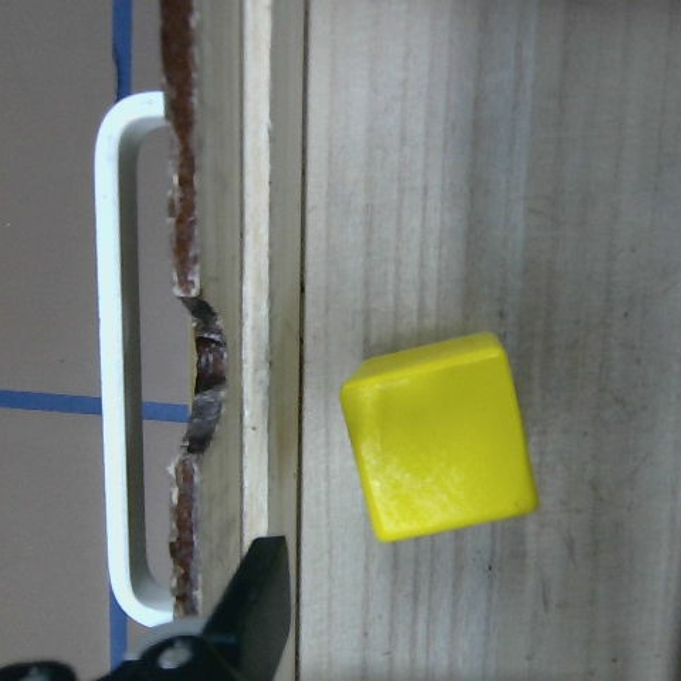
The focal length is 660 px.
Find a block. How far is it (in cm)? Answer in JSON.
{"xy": [440, 437], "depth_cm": 18.8}
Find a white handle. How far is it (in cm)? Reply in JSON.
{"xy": [122, 371], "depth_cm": 20.5}
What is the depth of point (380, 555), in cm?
24.6
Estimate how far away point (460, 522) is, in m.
0.191
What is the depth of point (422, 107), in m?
0.224
